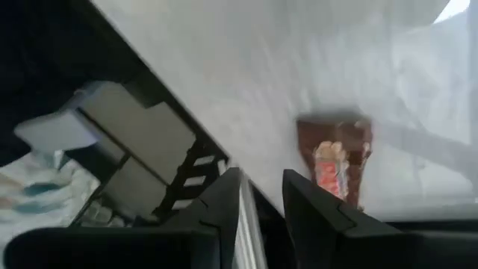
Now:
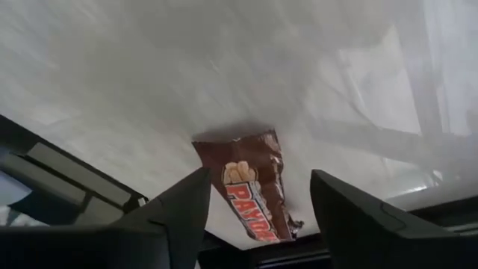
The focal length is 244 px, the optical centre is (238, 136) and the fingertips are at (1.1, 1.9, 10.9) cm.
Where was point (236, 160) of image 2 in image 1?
[333, 140]
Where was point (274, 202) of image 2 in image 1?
[355, 182]
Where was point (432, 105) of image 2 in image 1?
out of view
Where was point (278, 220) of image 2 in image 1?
[353, 197]
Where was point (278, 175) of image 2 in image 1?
[364, 160]
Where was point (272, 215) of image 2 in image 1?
[349, 192]
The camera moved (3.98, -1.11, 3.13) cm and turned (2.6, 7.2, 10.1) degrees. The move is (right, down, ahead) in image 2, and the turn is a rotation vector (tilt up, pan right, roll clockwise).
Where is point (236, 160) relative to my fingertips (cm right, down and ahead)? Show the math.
In image 1: (333, 140)
Lens distortion: small
Corrected for the turn = (333, 140) rotated by (-2.6, -7.2, -10.1) degrees = (300, 137)
Parallax in x = 300 - 236 = 64 px
Pixels from centre = 300 - 238 = 62 px
Depth = (focal length * move right - pixels from centre * move ahead) / parallax = (244 * 3.98 - 62 * 3.13) / 64 = (971.12 - 194.06) / 64 = 777.06 / 64 = 12.1 cm
Right of the camera = (x - centre x) * depth / focal length = (236 - 238) * 12.1 / 244 = -0.1 cm
Down from the camera = (y - centre y) * depth / focal length = (160 - 136) * 12.1 / 244 = 1.2 cm
Offset = (right, down, depth) - fingertips = (-0.1, 1.2, 12.1) - (1.1, 1.9, 10.9) = (-1.2, -0.7, 1.2) cm
Between the fingers? maybe
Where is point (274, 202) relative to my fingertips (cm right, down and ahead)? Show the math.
In image 1: (355, 182)
Lens distortion: small
Corrected for the turn = (355, 182) rotated by (-2.6, -7.2, -10.1) degrees = (327, 173)
Parallax in x = 327 - 274 = 53 px
Pixels from centre = 327 - 238 = 89 px
Depth = (focal length * move right - pixels from centre * move ahead) / parallax = (244 * 3.98 - 89 * 3.13) / 53 = (971.12 - 278.57) / 53 = 692.55 / 53 = 13.1 cm
Right of the camera = (x - centre x) * depth / focal length = (274 - 238) * 13.1 / 244 = 1.9 cm
Down from the camera = (y - centre y) * depth / focal length = (202 - 136) * 13.1 / 244 = 3.5 cm
Offset = (right, down, depth) - fingertips = (1.9, 3.5, 13.1) - (1.1, 1.9, 10.9) = (0.8, 1.6, 2.2) cm
Between the fingers? no
